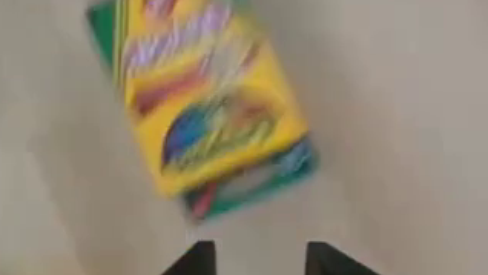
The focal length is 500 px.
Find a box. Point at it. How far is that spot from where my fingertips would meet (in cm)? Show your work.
Where the fingertips would meet: at (269, 265), depth ~ 10.9 cm
Box: at (214, 112), depth ~ 21.7 cm
Forward = object depth - fingertip depth = 21.7 - 10.9 = 10.8 cm
Right of the fingertips ~ -1.3 cm
Down from the fingertips ~ -4.8 cm
Total distance = sqrt(forward**2 + right**2 + down**2) = sqrt(10.8**2 + (-1.3)**2 + (-4.8)**2) = 11.9 cm
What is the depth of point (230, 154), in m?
0.217
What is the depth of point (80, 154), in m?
0.262
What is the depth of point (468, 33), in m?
0.219
